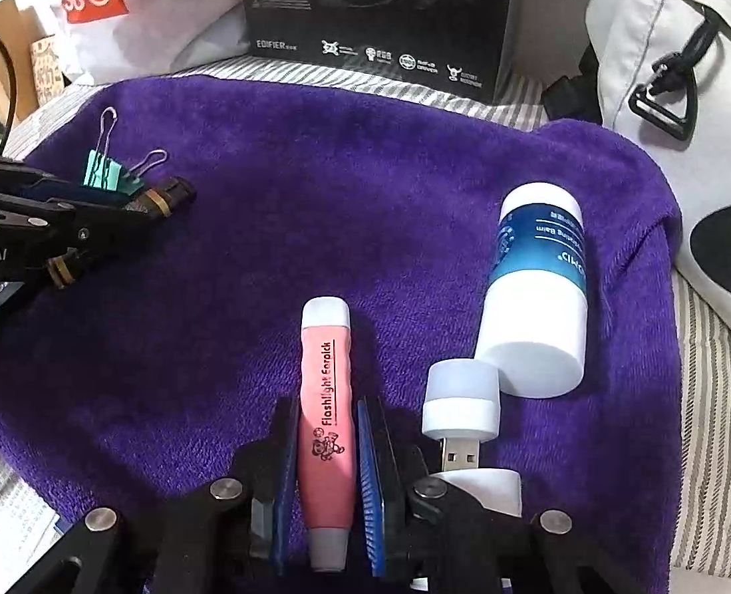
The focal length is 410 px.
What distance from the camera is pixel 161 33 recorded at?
25.7 cm

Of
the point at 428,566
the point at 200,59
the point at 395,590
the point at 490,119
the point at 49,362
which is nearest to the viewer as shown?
the point at 428,566

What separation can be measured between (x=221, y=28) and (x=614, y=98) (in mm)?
306

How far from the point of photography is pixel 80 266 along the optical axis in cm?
15.1

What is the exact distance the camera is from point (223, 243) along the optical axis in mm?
171

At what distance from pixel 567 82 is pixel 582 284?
0.216 meters

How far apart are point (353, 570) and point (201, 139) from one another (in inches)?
8.90

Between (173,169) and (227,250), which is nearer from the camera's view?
(227,250)

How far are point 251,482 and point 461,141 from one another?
0.542 ft

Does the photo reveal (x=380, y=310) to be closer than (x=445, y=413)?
No

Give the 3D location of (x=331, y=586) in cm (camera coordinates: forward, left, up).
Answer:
(9.4, 0.8, -8.1)

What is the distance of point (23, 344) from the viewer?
0.137m

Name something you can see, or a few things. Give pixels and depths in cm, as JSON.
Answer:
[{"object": "USB light", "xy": [461, 406], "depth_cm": 10.7}, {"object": "pink flashlight", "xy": [325, 426], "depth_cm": 11.1}]

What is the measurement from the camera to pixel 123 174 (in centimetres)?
17.9

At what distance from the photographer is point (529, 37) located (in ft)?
0.895

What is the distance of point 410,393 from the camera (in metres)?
0.132

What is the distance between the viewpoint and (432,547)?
6.5 centimetres

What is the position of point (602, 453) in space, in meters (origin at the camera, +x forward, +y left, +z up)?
(0.112, -0.080, -0.051)
